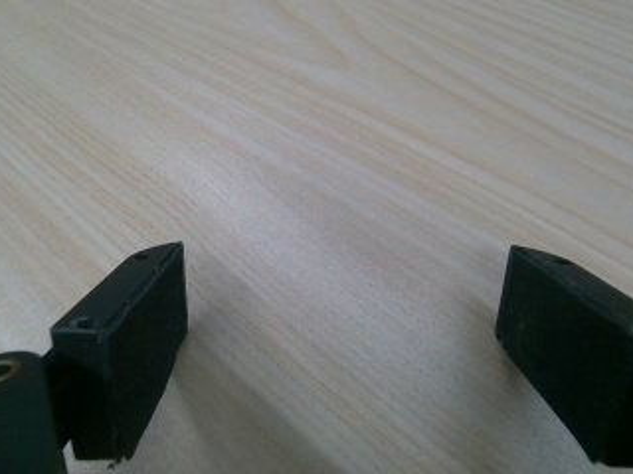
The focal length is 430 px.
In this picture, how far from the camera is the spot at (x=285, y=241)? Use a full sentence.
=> The spot at (x=285, y=241) sits 11.7 centimetres from the camera.
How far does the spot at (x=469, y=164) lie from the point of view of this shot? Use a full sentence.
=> The distance between the lens and the spot at (x=469, y=164) is 13.2 centimetres.
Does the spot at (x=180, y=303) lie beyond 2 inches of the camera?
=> yes
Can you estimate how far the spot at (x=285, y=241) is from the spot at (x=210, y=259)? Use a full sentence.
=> distance from the spot at (x=210, y=259) to the spot at (x=285, y=241) is roughly 2.1 centimetres
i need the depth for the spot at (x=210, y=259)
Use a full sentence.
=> The spot at (x=210, y=259) has a depth from the camera of 11.4 centimetres.
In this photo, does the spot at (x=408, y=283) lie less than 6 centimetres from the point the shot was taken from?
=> no
